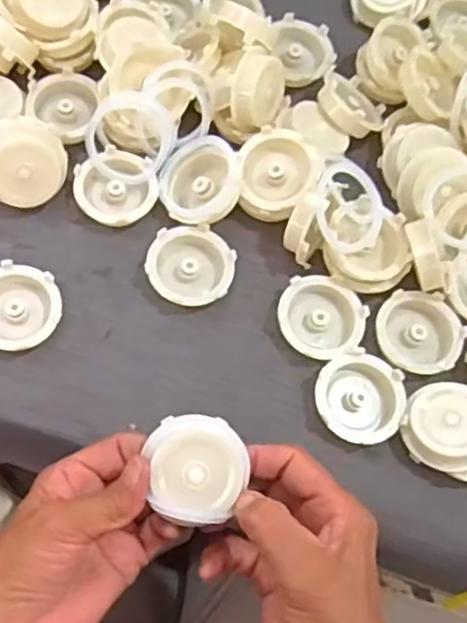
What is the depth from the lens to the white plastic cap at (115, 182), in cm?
47.4
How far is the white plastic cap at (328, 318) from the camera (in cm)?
45.1
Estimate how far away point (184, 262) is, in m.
0.448
